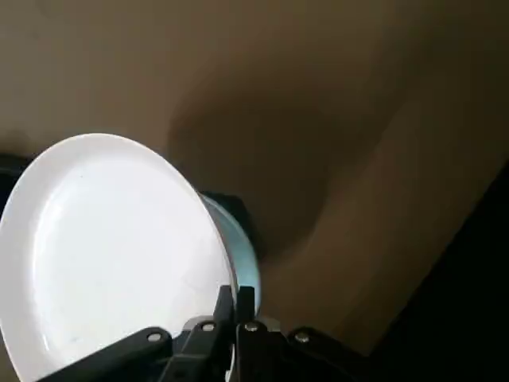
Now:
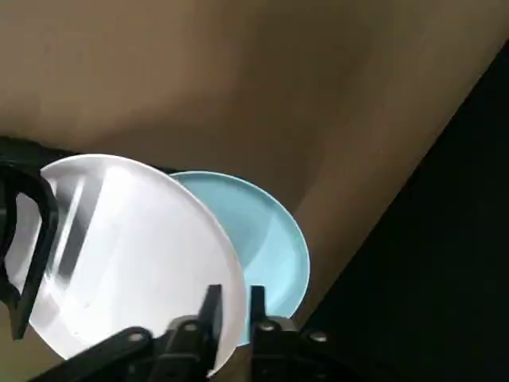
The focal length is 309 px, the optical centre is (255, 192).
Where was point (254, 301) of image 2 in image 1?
on the gripper
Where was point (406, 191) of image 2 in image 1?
[472, 220]
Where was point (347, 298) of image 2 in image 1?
[405, 341]
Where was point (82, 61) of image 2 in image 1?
[90, 113]
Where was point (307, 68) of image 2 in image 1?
[285, 98]
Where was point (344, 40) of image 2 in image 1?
[322, 68]
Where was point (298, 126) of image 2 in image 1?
[290, 149]
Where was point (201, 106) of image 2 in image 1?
[185, 137]
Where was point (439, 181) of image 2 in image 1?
out of view
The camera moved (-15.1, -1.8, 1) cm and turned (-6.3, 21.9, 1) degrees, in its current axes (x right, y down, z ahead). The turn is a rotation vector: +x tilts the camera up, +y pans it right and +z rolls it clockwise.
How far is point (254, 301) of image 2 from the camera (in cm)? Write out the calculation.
Same point in image 1: it moves with the camera, so can't triangulate
Depth ~ 13.2 cm
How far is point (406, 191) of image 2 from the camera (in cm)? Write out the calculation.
Same point in image 1: (472, 220)
Lens distortion: small
Without the rotation = (472, 220) rotated by (6.3, -21.9, -1) degrees = (327, 182)
Parallax in x = 327 - 406 = -79 px
Pixels from centre = 327 - 255 = 72 px
Depth = (focal length * move right - pixels from centre * move ahead) / parallax = (309 * (-15.1) - 72 * 1) / (-79) = (-4665.9 - 72) / (-79) = -4737.9 / (-79) = 60.0 cm
